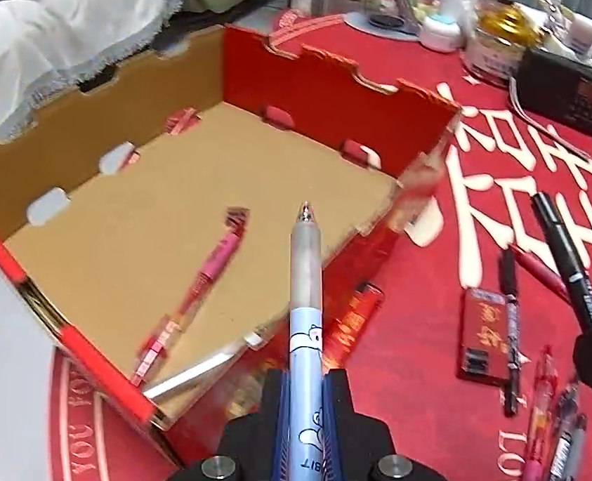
How far is it from the spot at <482, 15> over to the spot at <541, 217>? (in inches) about 21 in
Is the spot at <541, 217> further away from the camera than the spot at <401, 41>? Answer yes or no. no
Do you think the spot at <187, 29> or the spot at <482, 15> is closer to the camera? the spot at <482, 15>
Is the spot at <322, 177> more than 6 in from where the picture was taken? Answer yes or no. yes
